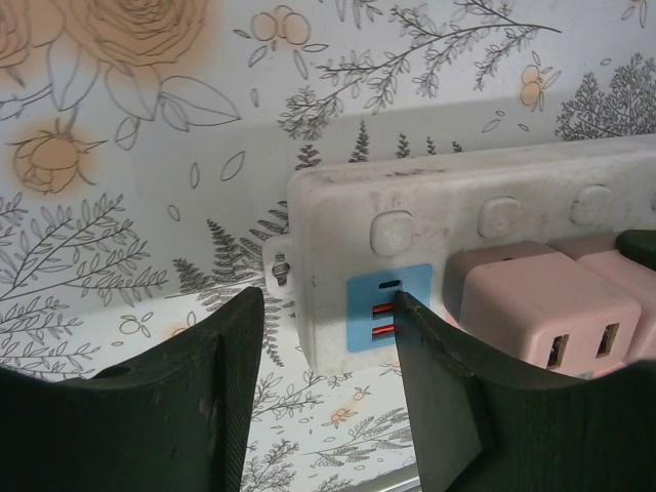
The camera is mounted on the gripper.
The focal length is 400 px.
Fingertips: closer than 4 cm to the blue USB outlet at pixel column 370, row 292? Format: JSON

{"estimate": true}

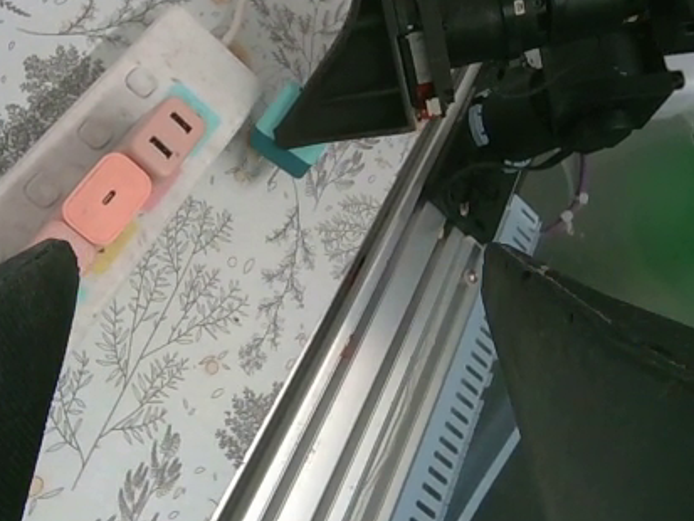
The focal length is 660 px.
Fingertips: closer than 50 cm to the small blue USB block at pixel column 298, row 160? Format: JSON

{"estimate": true}

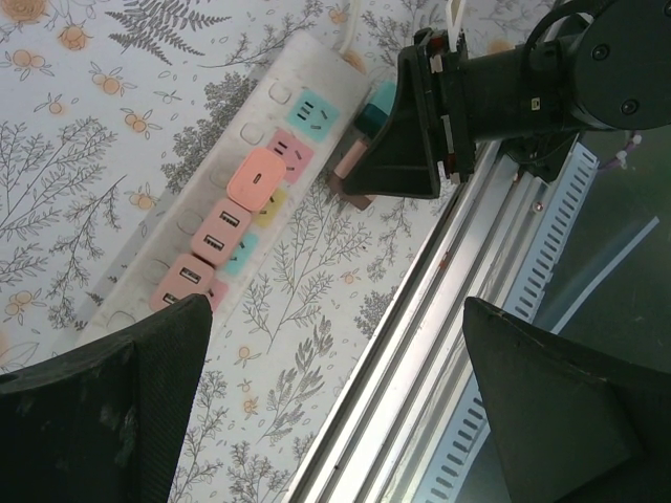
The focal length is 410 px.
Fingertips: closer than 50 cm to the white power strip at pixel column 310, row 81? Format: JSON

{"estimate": true}

